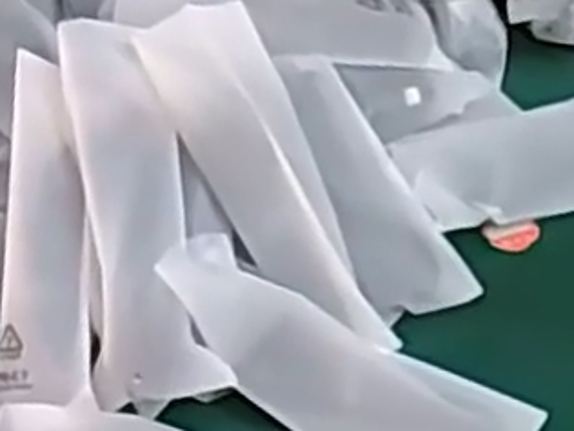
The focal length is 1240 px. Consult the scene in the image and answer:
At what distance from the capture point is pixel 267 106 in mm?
498

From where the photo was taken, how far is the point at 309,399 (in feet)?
1.565

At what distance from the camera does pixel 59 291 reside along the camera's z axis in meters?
0.482

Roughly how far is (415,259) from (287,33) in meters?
0.126

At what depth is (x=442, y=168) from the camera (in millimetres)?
547

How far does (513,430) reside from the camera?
1.562ft

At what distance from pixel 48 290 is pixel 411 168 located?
167mm

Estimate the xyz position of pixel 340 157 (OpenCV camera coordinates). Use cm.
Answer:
(2.2, -2.4, 52.2)

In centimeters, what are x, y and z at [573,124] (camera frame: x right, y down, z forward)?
(12.8, -4.1, 57.2)

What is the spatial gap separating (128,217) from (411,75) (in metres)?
0.153

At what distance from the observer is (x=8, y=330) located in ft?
1.571

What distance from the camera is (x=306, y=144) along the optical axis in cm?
51.2

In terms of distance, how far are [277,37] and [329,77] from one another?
4.9cm

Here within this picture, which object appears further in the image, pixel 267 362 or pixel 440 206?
pixel 440 206

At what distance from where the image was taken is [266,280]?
0.482m

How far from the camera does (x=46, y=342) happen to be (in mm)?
477

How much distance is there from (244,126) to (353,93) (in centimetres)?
7.2

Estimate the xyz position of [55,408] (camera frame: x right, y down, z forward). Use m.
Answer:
(-0.087, 0.072, 0.461)

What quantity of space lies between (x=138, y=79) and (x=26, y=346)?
0.116 m
